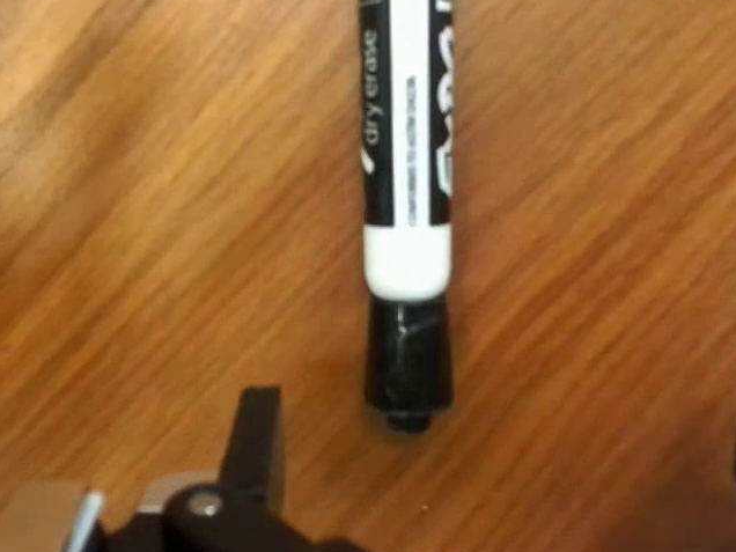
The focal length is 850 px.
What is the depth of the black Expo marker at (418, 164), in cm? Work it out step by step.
Real size ≈ 1.7 cm
Endpoints: (362, 164), (450, 164)
Apparent size = 450 - 362 = 88 px
Distance from the camera = focal length · real size / apparent size = 850 · 1.7 / 88 = 16.4 cm
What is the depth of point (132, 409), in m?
0.192
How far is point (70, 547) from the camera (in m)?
0.102
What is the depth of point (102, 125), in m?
0.177
